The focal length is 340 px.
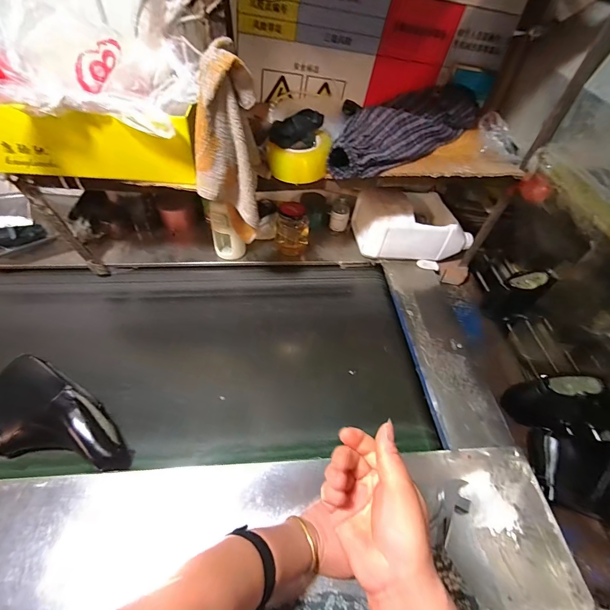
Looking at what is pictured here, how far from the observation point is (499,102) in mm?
741

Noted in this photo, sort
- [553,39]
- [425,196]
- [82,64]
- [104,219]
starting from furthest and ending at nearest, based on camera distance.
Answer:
1. [425,196]
2. [104,219]
3. [553,39]
4. [82,64]

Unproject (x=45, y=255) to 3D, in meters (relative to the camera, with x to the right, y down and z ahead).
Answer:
(-0.630, -0.121, 0.819)

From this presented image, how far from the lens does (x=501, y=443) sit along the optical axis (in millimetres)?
598

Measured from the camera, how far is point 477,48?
2.364 feet

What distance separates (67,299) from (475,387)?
975mm

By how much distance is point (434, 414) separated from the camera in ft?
2.088

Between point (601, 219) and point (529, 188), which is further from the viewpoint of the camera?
point (529, 188)

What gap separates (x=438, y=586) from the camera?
0.251 metres

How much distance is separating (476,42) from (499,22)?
48 millimetres

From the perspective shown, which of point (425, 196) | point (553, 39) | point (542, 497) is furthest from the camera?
point (425, 196)

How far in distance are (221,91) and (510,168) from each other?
55.3 cm

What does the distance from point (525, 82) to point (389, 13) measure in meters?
0.305

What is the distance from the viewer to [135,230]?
36.16 inches

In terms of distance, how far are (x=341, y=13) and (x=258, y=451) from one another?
845 millimetres

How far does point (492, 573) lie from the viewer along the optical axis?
1.592 ft

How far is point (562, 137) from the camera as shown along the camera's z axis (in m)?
0.606

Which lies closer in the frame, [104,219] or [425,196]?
[104,219]

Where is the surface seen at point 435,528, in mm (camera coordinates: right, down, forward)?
(199, 340, 512)

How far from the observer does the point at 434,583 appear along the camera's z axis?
0.251 meters

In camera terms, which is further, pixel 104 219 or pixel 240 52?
pixel 104 219

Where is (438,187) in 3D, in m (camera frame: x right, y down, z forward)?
(0.386, -0.340, 0.974)

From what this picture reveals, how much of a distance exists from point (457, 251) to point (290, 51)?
61.1cm
